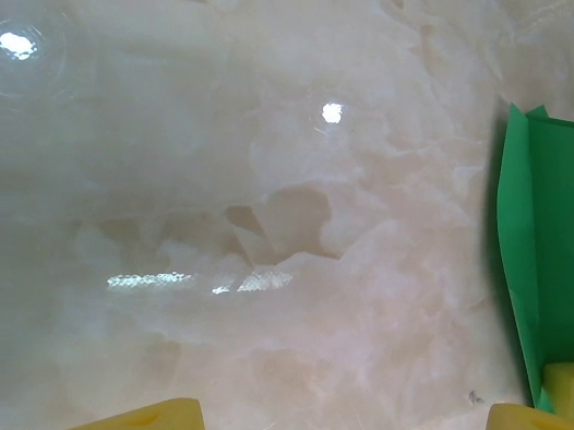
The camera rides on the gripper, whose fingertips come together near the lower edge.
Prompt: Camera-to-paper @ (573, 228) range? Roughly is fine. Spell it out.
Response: Twenty-two centimetres.

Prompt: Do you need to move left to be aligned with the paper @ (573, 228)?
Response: No.

